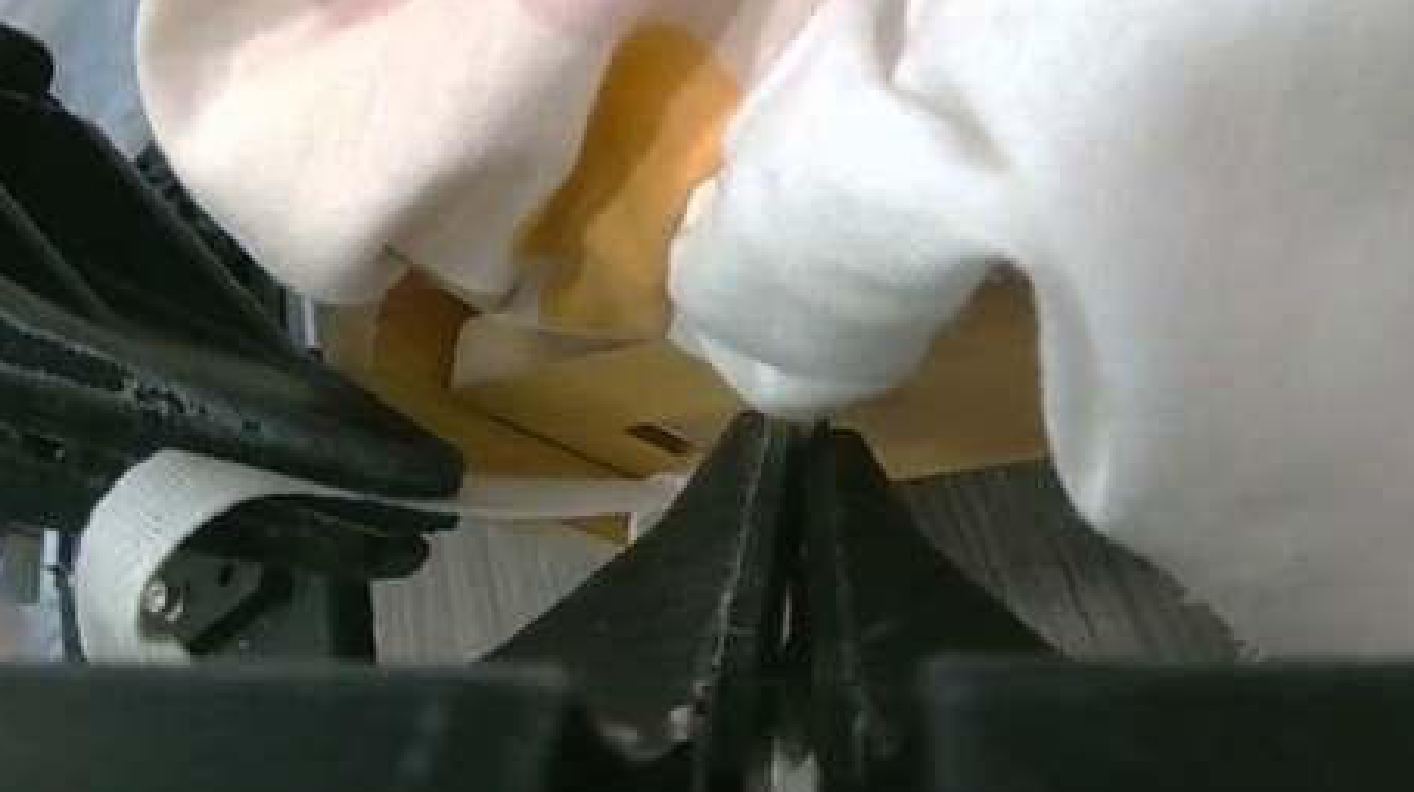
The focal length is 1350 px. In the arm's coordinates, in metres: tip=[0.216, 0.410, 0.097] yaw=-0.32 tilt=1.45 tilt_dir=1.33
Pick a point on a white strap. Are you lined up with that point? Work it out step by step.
White strap: pixel (184, 489)
Spot straight below the gripper: (791, 445)
Gap right in the picture ≈ -0.041 m
Gap up in the picture ≈ -0.012 m
Picture right, in the arm's axes = (cos(yaw), sin(yaw)) = (cos(-0.32), sin(-0.32)) = (0.949, -0.315)
Picture up, in the arm's axes = (-sin(yaw), cos(yaw)) = (0.315, 0.949)
Move = gap right * picture right + gap up * picture up = -0.041 * (0.949, -0.315) + (-0.012) * (0.315, 0.949) = (-0.043, 0.002) m
Target = tip + move = (0.216, 0.410) + (-0.043, 0.002) = (0.173, 0.412) m
Length of the move = sqrt((-0.043)^2 + 0.002^2) = 0.043 m
Lined up (within 0.02 m)? 0.043 >= 0.02, so no
